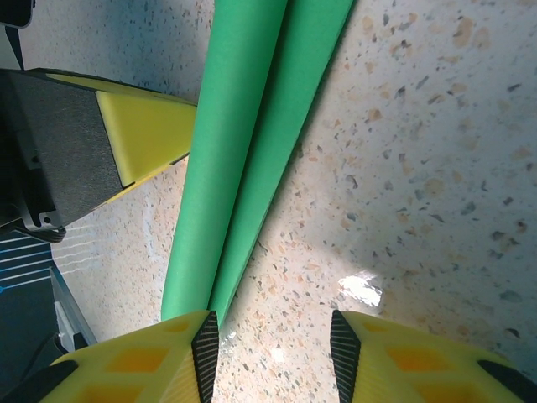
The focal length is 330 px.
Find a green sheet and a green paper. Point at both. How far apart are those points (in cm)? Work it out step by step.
Green sheet: pixel (312, 24), depth ≈ 9.1 cm
Green paper: pixel (245, 33), depth ≈ 8.8 cm
Difference in the image plane ≈ 1.9 cm
Depth difference = 9.1 - 8.8 = 0.3 cm
Distance = √(difference in the image plane² + depth difference²) = √(1.9² + 0.3²) = 1.9 cm
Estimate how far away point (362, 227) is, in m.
0.096
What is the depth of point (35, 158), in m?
0.129
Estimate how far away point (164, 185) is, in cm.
19.1
